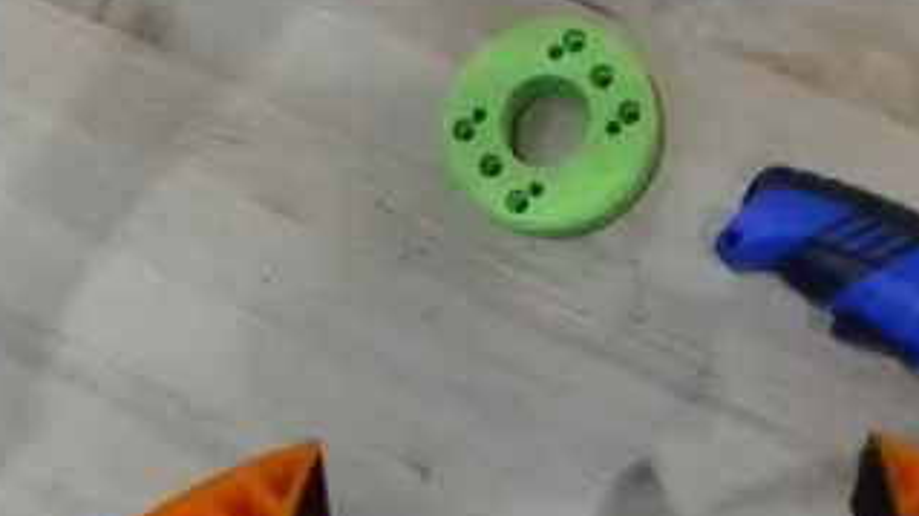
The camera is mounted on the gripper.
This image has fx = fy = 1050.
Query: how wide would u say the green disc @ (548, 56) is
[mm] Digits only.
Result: 87
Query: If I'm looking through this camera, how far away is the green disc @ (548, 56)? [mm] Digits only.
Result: 429
